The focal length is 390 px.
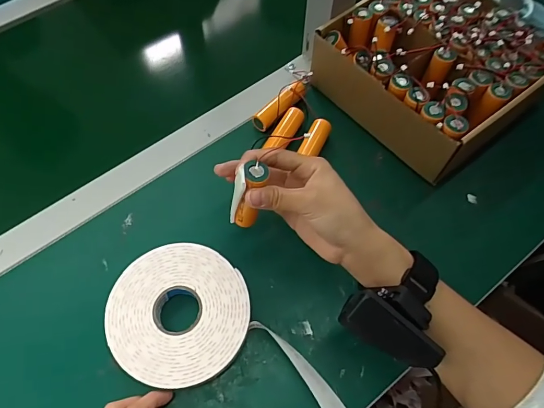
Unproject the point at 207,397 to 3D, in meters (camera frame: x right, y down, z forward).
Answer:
(-0.054, 0.163, 0.319)

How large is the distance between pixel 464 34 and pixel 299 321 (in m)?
0.336

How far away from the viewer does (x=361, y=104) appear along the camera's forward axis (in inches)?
16.78

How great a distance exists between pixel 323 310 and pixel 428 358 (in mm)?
100

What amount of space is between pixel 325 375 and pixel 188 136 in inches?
11.32

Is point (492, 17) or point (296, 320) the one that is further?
point (492, 17)

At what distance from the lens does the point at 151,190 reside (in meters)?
0.409

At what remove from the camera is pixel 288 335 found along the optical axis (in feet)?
1.130

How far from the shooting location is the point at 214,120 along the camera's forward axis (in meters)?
0.457

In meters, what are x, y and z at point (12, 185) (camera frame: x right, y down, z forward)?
(-0.691, -0.048, 1.008)

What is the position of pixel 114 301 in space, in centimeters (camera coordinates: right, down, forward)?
(-14.0, 8.6, 33.5)

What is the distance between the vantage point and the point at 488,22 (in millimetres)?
431

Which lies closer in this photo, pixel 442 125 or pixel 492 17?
pixel 442 125

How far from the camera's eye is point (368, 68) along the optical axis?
1.312 ft

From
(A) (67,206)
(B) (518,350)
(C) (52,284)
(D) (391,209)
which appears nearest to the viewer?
(B) (518,350)

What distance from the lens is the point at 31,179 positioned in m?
1.032

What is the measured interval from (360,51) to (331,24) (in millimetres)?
53

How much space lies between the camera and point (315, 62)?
1.478ft

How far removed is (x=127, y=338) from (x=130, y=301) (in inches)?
1.24

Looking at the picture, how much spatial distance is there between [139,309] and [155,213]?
0.105 metres

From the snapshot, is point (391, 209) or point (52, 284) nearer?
point (52, 284)

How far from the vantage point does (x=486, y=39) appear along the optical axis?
1.376ft

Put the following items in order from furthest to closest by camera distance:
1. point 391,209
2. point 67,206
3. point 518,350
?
point 391,209 > point 67,206 > point 518,350
